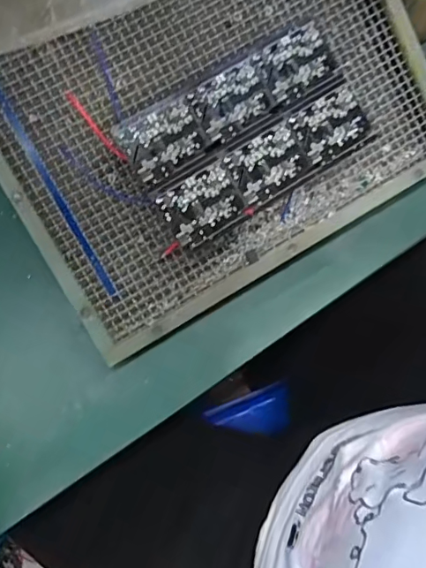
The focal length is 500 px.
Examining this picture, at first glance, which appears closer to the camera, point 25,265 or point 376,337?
point 25,265

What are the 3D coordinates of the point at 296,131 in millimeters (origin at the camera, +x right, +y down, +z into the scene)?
(52, -101, 336)

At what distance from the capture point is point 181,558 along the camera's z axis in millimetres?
490

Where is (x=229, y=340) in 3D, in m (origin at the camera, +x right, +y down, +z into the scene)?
(0.009, 0.039, 0.367)

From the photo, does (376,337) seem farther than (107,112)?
Yes

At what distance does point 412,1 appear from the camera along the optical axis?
1.235 ft

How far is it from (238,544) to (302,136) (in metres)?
0.384

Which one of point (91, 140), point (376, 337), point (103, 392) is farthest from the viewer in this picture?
point (376, 337)

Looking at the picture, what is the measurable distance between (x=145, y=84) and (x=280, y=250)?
0.475ft

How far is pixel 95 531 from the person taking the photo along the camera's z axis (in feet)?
1.584

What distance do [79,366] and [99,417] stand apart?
3.9cm

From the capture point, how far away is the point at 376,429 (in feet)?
1.381

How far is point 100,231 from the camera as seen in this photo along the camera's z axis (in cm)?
32.4

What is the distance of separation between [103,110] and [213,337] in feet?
0.571

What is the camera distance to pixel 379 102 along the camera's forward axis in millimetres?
372

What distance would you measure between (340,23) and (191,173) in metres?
0.155

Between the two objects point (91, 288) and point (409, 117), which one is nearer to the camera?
point (91, 288)

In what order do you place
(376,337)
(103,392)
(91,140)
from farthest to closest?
(376,337), (103,392), (91,140)

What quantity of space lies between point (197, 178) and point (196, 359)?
12.9 centimetres

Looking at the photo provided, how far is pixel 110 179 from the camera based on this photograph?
0.323 m

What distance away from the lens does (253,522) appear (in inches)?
20.04

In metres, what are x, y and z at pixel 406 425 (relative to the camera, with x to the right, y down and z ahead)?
(0.144, 0.107, 0.414)

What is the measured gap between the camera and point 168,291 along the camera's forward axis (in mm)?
341
